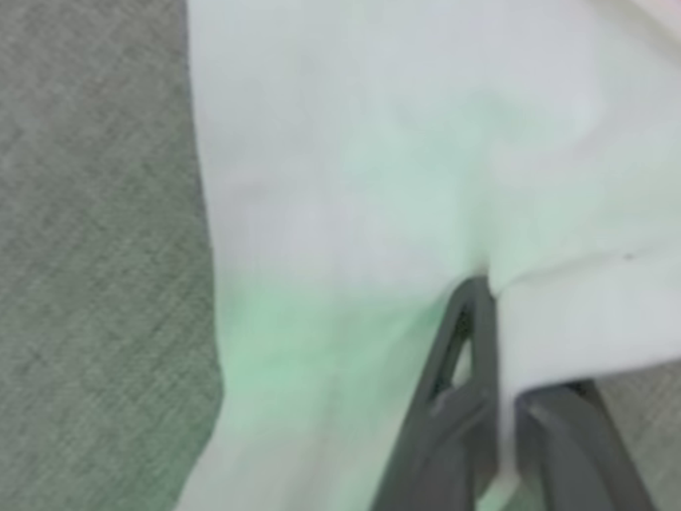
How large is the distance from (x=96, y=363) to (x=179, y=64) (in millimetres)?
52

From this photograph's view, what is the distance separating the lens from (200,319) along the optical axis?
4.69 inches

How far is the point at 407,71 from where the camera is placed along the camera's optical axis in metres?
0.100

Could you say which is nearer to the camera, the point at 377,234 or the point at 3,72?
the point at 377,234

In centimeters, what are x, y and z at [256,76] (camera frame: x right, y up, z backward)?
(-1.3, 2.8, -10.8)

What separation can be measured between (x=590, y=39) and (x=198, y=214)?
0.231ft

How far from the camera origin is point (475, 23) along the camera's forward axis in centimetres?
9.7

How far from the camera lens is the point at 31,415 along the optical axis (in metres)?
0.128

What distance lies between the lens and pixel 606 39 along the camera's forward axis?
90mm

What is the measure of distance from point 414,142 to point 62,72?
0.223 ft

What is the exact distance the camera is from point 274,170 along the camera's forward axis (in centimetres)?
10.7

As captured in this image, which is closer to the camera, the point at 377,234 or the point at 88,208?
the point at 377,234

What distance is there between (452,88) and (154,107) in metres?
0.054

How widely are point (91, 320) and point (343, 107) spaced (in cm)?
5.7

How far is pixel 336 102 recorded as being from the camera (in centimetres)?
10.4

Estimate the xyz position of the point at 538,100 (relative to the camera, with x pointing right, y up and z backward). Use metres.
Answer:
(0.029, 0.023, -0.093)

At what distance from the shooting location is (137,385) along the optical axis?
0.122 meters

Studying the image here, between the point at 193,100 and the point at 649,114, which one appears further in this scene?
the point at 193,100

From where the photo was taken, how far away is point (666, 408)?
0.317ft

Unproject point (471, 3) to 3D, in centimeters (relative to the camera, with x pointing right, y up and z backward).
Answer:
(1.9, 3.9, -9.7)
